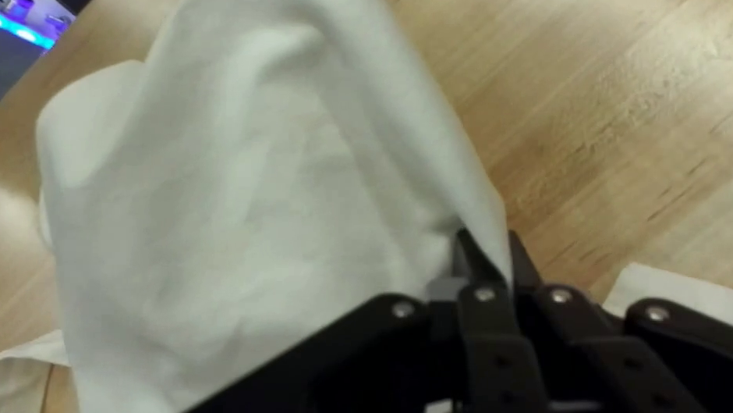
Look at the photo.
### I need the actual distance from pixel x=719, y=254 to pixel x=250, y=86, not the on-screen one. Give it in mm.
About 158 mm apart.

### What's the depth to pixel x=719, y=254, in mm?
It's about 174 mm away.

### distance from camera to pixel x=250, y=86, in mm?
189 mm from the camera.

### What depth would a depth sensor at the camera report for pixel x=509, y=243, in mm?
155 mm or so.

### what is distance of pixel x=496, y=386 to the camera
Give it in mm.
Approximately 89 mm.

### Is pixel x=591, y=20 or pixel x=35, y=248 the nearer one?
Pixel x=591, y=20 is in front.

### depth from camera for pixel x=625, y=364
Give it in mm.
Its depth is about 94 mm.

